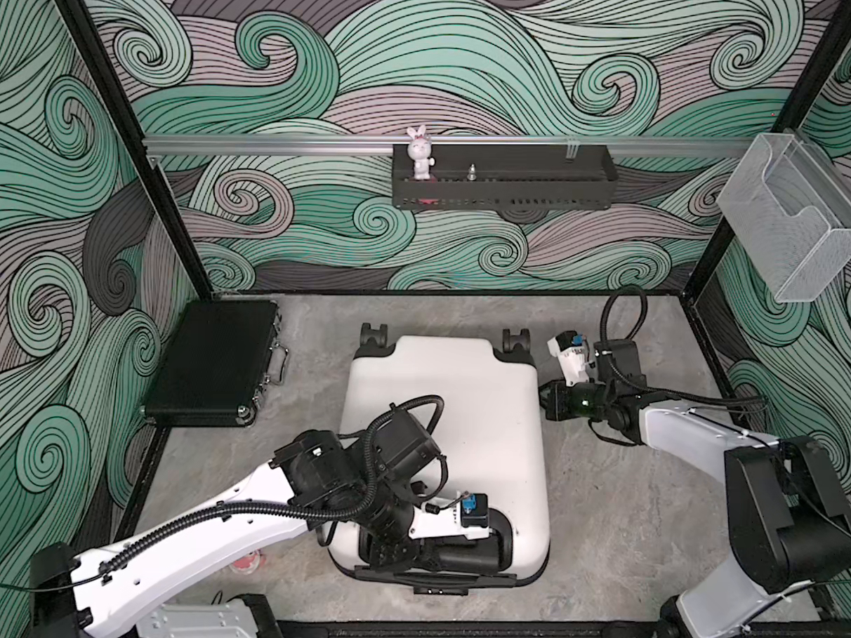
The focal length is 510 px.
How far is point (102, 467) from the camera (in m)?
0.889
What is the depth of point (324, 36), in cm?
84.4
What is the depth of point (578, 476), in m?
0.932
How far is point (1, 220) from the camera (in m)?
0.675
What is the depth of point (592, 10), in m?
0.818
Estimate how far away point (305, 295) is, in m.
1.255
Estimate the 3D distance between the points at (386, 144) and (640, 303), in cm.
54.6
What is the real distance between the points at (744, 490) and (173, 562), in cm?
51.4
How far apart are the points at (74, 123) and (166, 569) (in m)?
0.755
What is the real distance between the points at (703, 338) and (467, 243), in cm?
60.9
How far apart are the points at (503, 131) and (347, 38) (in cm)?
32.0
